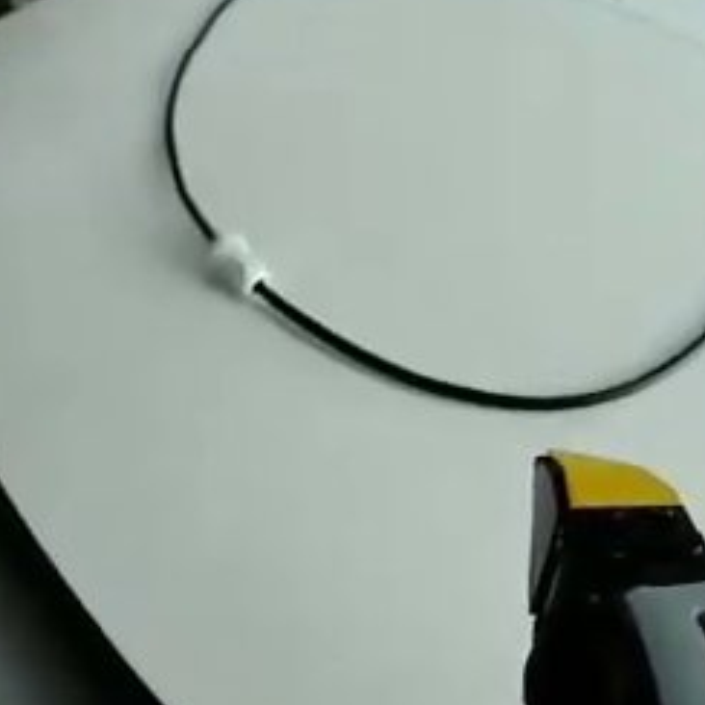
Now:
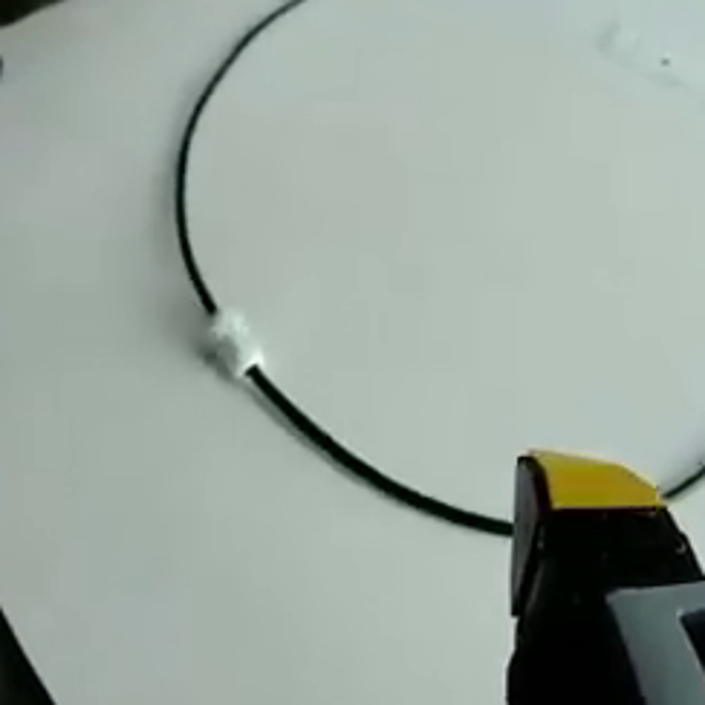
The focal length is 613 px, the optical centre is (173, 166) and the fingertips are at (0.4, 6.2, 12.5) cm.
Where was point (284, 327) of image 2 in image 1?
[285, 252]
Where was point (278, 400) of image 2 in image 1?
[287, 309]
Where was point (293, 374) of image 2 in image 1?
[296, 286]
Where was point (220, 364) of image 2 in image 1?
[228, 285]
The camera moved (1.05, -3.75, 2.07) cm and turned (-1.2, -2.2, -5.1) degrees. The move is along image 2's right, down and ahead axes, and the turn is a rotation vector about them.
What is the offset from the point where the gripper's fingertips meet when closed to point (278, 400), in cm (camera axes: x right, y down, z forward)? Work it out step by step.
Match in image 1: (287, 309)
Lens distortion: too large to triangulate
Depth by eye ≈ 25.9 cm
Right of the camera ≈ 4.7 cm
Down from the camera ≈ 10.5 cm
Offset = (right, down, depth) - fingertips = (4.7, 10.5, 25.9) - (0.4, 6.2, 12.5) = (4.3, 4.3, 13.4) cm
Between the fingers? no
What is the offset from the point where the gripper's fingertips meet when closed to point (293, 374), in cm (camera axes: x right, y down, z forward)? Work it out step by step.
Match in image 1: (296, 286)
Lens distortion: too large to triangulate
Depth by eye ≈ 27.1 cm
Right of the camera ≈ 5.6 cm
Down from the camera ≈ 9.7 cm
Offset = (right, down, depth) - fingertips = (5.6, 9.7, 27.1) - (0.4, 6.2, 12.5) = (5.2, 3.5, 14.6) cm
Between the fingers? no
